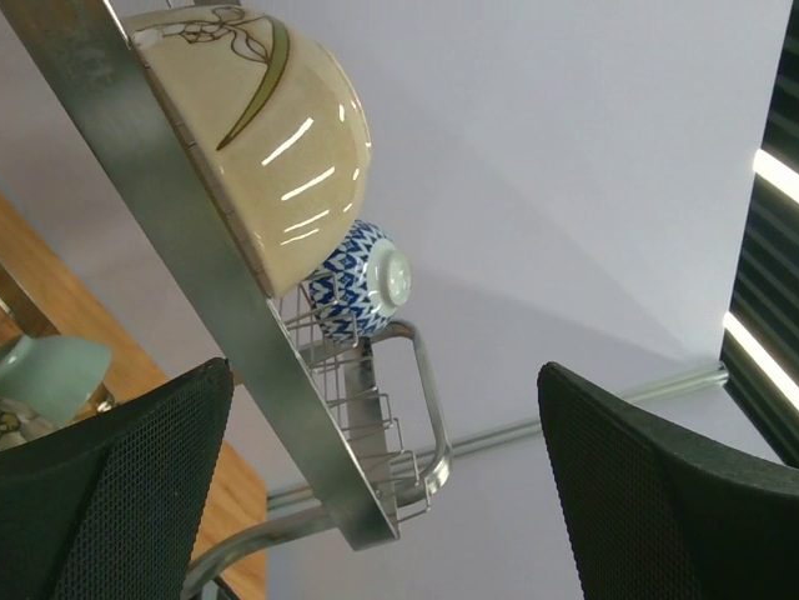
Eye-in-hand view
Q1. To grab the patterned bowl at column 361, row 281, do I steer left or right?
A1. I'd say left.

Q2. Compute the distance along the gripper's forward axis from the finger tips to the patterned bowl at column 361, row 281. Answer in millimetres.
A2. Around 218 millimetres forward.

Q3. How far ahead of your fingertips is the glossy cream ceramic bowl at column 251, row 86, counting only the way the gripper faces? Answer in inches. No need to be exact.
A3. Roughly 3 inches.

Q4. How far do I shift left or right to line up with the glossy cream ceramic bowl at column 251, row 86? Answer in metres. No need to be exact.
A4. Maybe 0.04 metres to the left.

